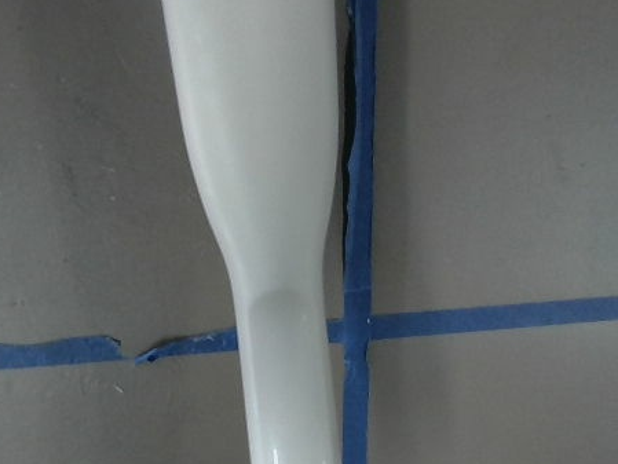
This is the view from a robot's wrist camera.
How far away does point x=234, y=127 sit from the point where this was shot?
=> 148 millimeters
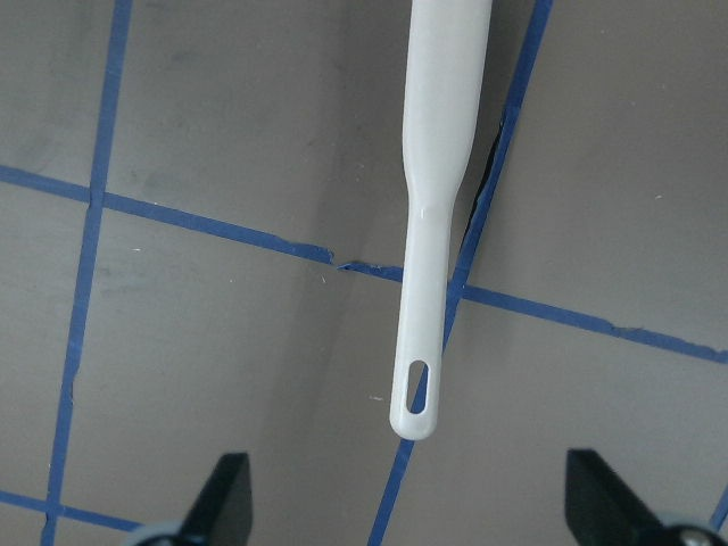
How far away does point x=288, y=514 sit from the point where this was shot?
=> 390 millimeters
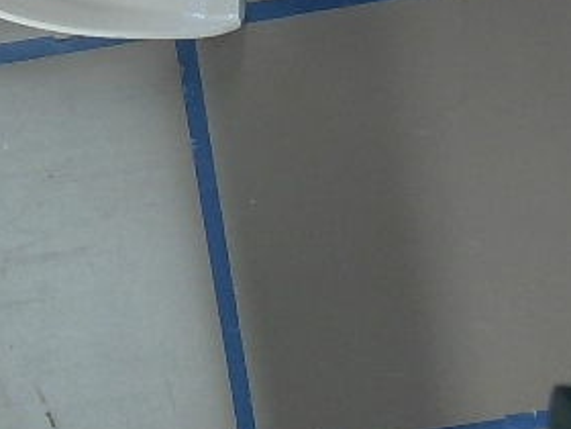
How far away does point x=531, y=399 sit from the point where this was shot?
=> 505 millimeters
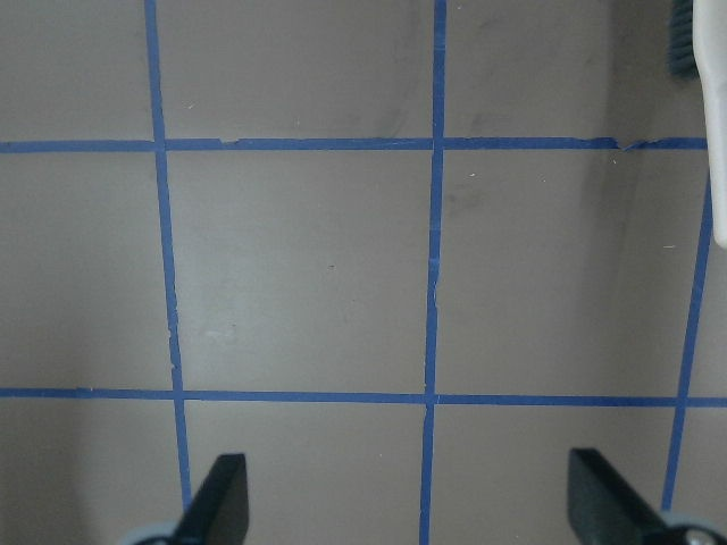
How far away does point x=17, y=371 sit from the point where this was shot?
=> 519 millimeters
